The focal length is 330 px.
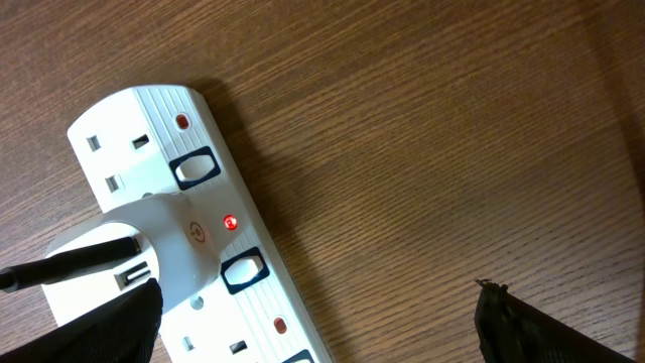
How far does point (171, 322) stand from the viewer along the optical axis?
0.154 metres

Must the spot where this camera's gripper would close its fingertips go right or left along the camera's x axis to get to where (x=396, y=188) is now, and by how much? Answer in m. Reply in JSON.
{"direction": "right", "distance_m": 0.039}

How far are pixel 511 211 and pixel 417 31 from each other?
0.100m

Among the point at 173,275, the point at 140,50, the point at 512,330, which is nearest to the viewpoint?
the point at 512,330

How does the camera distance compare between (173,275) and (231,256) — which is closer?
(173,275)

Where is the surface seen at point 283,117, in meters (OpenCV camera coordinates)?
(-0.019, -0.033, 0.172)

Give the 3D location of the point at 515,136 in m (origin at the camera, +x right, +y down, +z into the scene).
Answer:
(0.095, -0.021, 0.157)

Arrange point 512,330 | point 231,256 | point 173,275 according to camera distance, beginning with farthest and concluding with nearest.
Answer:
point 231,256
point 173,275
point 512,330

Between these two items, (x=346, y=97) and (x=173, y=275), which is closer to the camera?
(x=173, y=275)

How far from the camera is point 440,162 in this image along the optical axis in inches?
6.37

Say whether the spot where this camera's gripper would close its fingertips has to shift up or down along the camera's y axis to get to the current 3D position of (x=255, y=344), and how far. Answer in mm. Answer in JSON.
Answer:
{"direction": "down", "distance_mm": 41}

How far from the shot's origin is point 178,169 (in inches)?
5.98

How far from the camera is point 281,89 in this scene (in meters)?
0.172

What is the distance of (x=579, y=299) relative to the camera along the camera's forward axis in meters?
0.154

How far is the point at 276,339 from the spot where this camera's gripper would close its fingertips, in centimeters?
7.2

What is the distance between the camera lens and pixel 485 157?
15.9cm

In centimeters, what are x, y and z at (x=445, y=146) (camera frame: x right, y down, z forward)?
(6.3, -1.7, 16.1)

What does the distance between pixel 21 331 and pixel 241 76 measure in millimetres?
201

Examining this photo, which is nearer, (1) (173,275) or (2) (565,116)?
(1) (173,275)

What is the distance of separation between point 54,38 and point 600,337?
329mm

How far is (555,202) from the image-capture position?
6.10 inches

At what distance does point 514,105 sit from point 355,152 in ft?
0.262

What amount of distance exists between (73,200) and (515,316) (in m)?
0.221

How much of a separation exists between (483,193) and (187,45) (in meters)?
0.173

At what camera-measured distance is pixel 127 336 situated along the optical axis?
0.079 meters

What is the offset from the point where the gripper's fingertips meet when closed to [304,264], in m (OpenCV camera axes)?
(-0.007, 0.009, 0.077)

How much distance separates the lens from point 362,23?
0.544 ft
